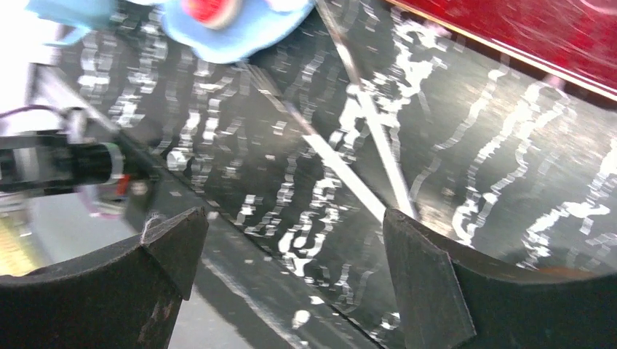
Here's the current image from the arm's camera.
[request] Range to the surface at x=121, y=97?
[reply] 19.1 inches
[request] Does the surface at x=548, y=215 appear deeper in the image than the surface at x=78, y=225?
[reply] no
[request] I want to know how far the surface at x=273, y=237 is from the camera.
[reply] 14.4 inches
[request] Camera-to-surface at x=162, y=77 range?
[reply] 17.1 inches
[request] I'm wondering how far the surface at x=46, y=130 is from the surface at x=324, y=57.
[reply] 14.2 inches
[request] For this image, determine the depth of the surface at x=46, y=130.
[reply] 15.5 inches
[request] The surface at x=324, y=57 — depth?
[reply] 12.4 inches
